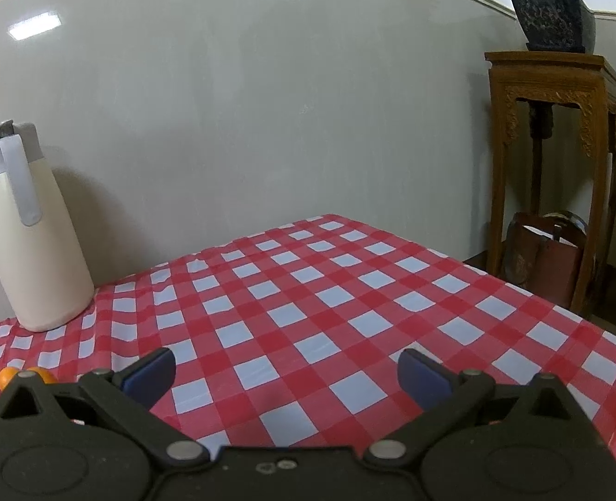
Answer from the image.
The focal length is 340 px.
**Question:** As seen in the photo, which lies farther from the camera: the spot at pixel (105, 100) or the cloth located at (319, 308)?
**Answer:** the spot at pixel (105, 100)

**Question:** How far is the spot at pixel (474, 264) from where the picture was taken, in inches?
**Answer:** ~37.7 inches

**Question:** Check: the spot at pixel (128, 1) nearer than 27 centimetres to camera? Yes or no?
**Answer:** no

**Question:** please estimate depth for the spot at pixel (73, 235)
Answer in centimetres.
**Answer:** ~37.9 centimetres

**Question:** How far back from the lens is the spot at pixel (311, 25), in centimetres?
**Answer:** ~54.0 centimetres

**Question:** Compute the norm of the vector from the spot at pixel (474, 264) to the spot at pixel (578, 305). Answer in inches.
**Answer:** ~14.5 inches

